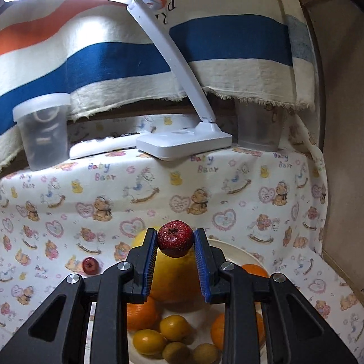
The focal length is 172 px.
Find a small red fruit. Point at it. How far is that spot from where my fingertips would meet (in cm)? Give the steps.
Where the fingertips would meet: at (177, 236), depth ≈ 12.9 cm
Small red fruit: at (176, 239), depth ≈ 11.3 cm
Forward = object depth - fingertip depth = 11.3 - 12.9 = -1.6 cm
Right of the fingertips ≈ -0.1 cm
Down from the fingertips ≈ -0.2 cm
Total distance = √(forward² + right² + down²) = √((-1.6)² + (-0.1)² + (-0.2)²) = 1.6 cm
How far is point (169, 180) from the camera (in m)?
0.217
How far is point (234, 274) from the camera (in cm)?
7.3
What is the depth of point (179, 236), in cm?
11.4
